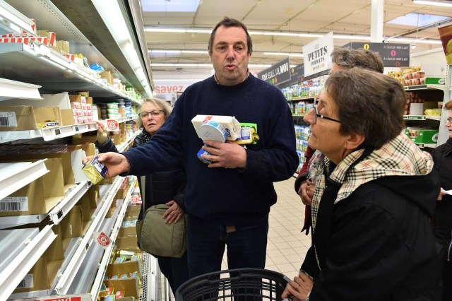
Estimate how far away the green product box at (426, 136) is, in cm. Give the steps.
Edge pixels: (415, 137), (437, 137)
Actual size ≈ 29.1 cm
Size in the image = 437 − 415 = 22 px
Focal length ≈ 310 px
Distance from the camera = focal length × actual size ÷ size in the image = 310 × 29.1 ÷ 22 = 410.0 cm
